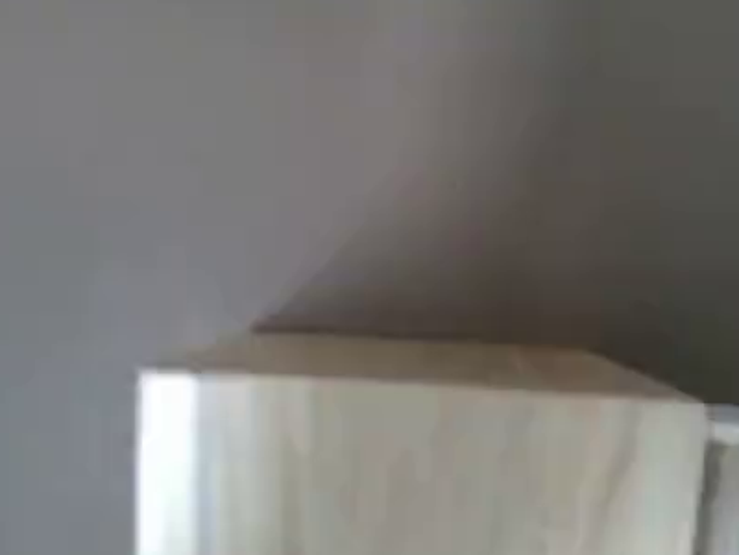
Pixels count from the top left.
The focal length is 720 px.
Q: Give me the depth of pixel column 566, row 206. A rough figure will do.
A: 52 centimetres
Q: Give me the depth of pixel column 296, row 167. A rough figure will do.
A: 53 centimetres
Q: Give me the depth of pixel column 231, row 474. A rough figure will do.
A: 33 centimetres
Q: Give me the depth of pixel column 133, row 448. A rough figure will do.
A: 54 centimetres
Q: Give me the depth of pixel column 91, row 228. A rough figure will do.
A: 54 centimetres
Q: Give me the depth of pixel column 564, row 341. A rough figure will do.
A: 52 centimetres
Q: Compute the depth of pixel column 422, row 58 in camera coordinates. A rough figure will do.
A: 53 centimetres
